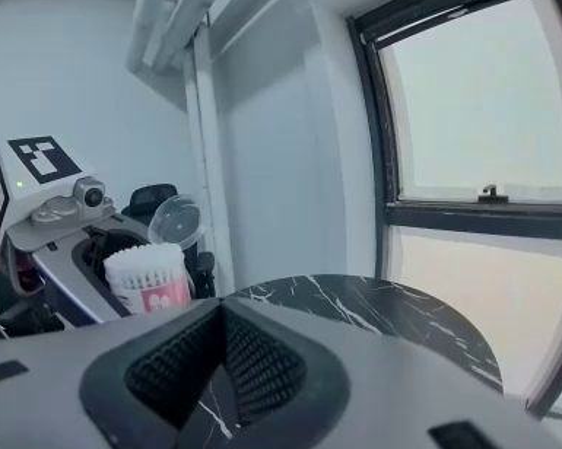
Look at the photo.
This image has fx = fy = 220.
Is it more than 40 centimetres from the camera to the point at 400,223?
Yes
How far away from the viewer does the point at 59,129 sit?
80.9 centimetres
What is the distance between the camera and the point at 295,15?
66.4 centimetres
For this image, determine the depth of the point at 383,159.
90.8 centimetres
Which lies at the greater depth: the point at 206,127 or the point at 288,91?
The point at 206,127
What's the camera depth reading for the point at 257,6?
77.8 centimetres
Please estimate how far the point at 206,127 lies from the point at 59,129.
94.6 centimetres
